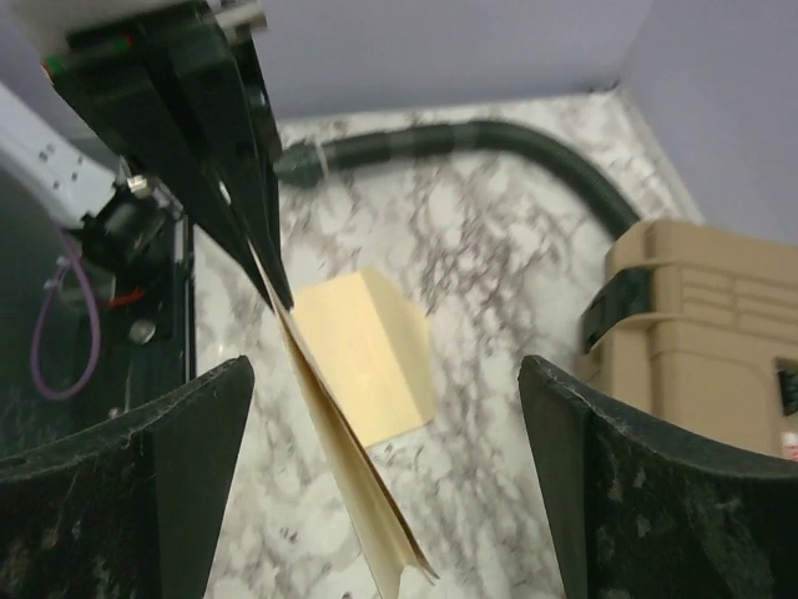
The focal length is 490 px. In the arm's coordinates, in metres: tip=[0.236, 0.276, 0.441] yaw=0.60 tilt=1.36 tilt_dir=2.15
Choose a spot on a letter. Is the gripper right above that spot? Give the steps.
Letter: pixel (341, 437)
Going straight down, the gripper lands at: (365, 507)
Error right in the picture: about -0.015 m
Error up in the picture: about -0.006 m (measured parallel to the ground, though from here the point appears above the landing spot)
Picture right, in the arm's axes = (cos(yaw), sin(yaw)) = (cos(0.60), sin(0.60)) = (0.825, 0.565)
Picture up, in the arm's axes = (-sin(yaw), cos(yaw)) = (-0.565, 0.825)
Move = error right * picture right + error up * picture up = -0.015 * (0.825, 0.565) + (-0.006) * (-0.565, 0.825) = (-0.009, -0.013) m
Target = tip + move = (0.236, 0.276) + (-0.009, -0.013) = (0.227, 0.263) m
Length of the move = sqrt((-0.009)^2 + (-0.013)^2) = 0.016 m
Lined up (within 0.02 m)? 0.016 < 0.02, so yes
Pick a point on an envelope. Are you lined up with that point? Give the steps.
Envelope: pixel (350, 476)
Going straight down, the gripper lands at: (365, 507)
Error right in the picture: about -0.010 m
Error up in the picture: about -0.020 m (measured parallel to the ground, though from here the point appears above the landing spot)
Picture right, in the arm's axes = (cos(yaw), sin(yaw)) = (cos(0.60), sin(0.60)) = (0.825, 0.565)
Picture up, in the arm's axes = (-sin(yaw), cos(yaw)) = (-0.565, 0.825)
Move = error right * picture right + error up * picture up = -0.010 * (0.825, 0.565) + (-0.020) * (-0.565, 0.825) = (0.003, -0.022) m
Target = tip + move = (0.236, 0.276) + (0.003, -0.022) = (0.239, 0.254) m
Length of the move = sqrt(0.003^2 + (-0.022)^2) = 0.022 m
Lined up (within 0.02 m)? 0.022 >= 0.02, so no
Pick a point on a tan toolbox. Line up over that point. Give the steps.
Tan toolbox: pixel (697, 326)
Going straight down, the gripper lands at: (365, 507)
Error right in the picture: about 0.269 m
Error up in the picture: about 0.118 m
Picture right, in the arm's axes = (cos(yaw), sin(yaw)) = (cos(0.60), sin(0.60)) = (0.825, 0.565)
Picture up, in the arm's axes = (-sin(yaw), cos(yaw)) = (-0.565, 0.825)
Move = error right * picture right + error up * picture up = 0.269 * (0.825, 0.565) + 0.118 * (-0.565, 0.825) = (0.155, 0.249) m
Target = tip + move = (0.236, 0.276) + (0.155, 0.249) = (0.391, 0.525) m
Length of the move = sqrt(0.155^2 + 0.249^2) = 0.293 m
Lined up to begin with (within 0.02 m)? 0.293 >= 0.02, so no
